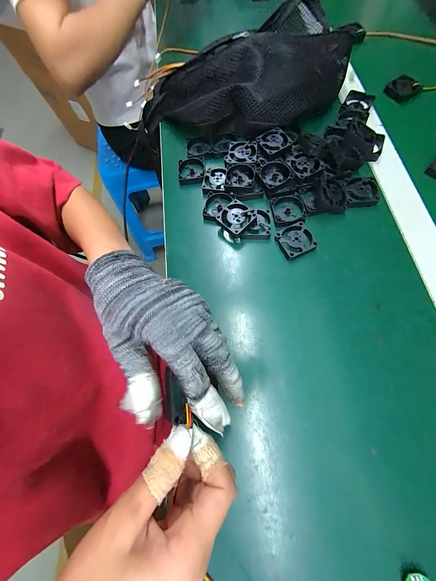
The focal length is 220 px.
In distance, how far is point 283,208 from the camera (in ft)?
0.961

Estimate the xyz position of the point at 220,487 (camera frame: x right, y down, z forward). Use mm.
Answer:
(2, 121, 133)

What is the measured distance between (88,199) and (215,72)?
0.845 ft

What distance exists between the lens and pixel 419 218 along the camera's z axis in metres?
0.266

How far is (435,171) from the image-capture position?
0.291m

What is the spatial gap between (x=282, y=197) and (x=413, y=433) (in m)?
0.296

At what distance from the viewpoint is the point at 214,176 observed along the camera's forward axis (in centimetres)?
31.6

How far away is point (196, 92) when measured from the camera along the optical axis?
1.060ft

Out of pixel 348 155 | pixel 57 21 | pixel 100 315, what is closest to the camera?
pixel 100 315

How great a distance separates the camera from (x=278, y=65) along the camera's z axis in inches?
11.44

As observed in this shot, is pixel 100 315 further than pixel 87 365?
No

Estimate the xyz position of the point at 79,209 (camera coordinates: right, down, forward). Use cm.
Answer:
(-16.4, -9.6, 25.7)

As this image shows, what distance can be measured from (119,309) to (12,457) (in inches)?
5.58

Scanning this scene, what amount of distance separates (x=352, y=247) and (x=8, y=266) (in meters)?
0.348

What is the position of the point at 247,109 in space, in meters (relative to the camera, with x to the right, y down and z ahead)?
(0.042, -0.261, 0.312)

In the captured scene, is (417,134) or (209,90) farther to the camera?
(417,134)

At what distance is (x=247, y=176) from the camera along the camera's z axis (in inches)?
11.97

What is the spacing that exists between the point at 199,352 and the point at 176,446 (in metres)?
0.061

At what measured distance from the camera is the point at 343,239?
274 mm

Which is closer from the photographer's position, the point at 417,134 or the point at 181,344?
the point at 181,344

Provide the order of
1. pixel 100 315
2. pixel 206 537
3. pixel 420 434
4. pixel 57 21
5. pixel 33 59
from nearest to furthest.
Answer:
pixel 206 537
pixel 100 315
pixel 420 434
pixel 57 21
pixel 33 59

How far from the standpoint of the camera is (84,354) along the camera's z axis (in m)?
0.240

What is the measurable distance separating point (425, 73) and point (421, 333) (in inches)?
20.31
